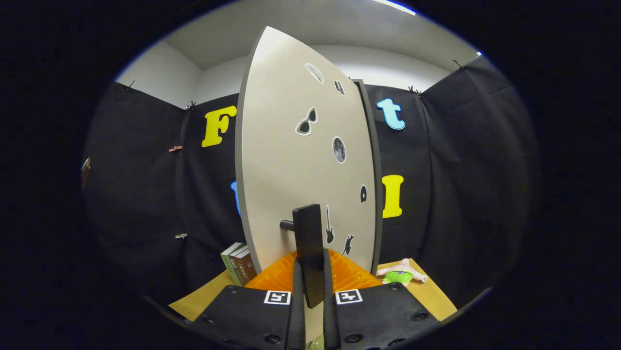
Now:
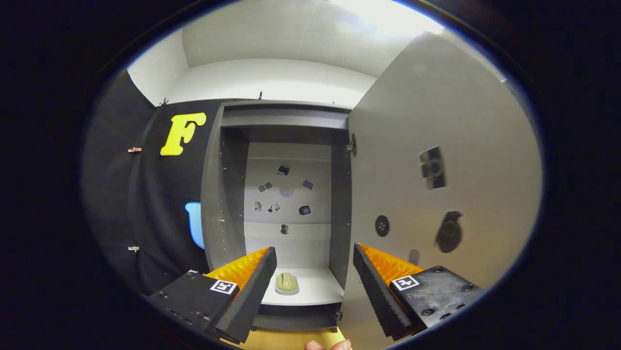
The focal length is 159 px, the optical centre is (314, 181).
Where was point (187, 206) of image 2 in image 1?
[232, 185]
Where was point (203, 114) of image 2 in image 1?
[233, 107]
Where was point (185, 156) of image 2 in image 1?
[224, 145]
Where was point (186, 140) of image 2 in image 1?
[223, 130]
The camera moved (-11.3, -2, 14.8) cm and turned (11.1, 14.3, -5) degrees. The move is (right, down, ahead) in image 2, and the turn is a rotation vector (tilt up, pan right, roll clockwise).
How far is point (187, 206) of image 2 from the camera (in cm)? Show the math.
In image 1: (232, 185)
Lens distortion: too large to triangulate
Depth by eye ≈ 56.1 cm
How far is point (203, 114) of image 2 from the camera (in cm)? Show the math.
In image 1: (233, 107)
Lens distortion: too large to triangulate
Depth by eye ≈ 64.6 cm
